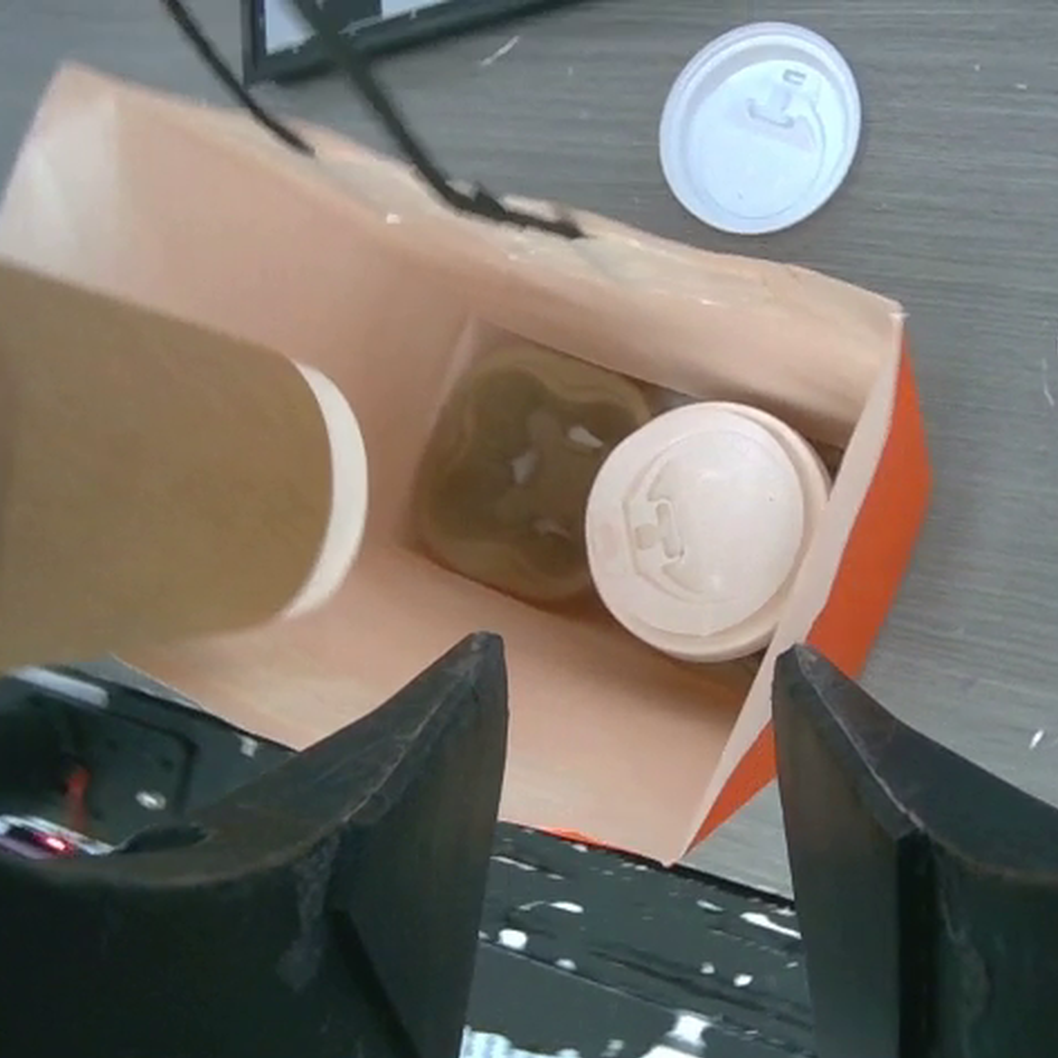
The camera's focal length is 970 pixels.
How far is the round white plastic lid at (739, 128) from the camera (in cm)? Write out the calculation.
Actual size ≈ 9.1 cm
Edge pixels: (660, 128), (860, 128)
Size in the image = 860 − 660 = 200 px
Distance from the camera = focal length × actual size / size in the image = 970 × 9.1 / 200 = 44.1 cm
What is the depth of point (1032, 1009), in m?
0.055
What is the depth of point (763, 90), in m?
0.441
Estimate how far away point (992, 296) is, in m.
0.418
